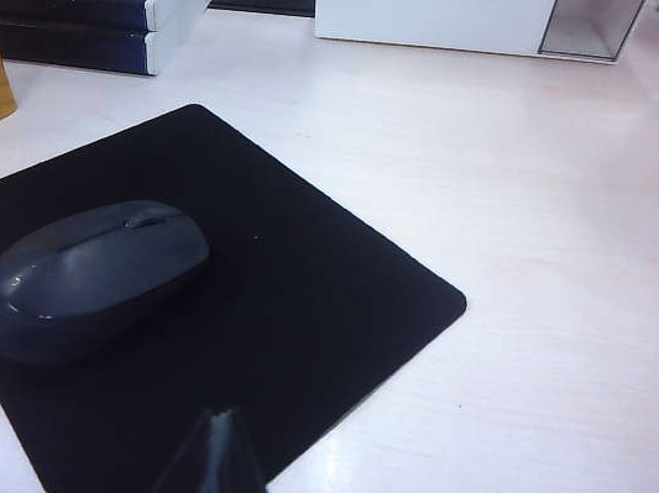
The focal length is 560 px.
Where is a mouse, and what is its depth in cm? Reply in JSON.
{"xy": [80, 279], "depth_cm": 21.9}
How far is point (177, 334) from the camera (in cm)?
23.9
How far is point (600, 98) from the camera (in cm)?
39.4
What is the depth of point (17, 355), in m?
0.217
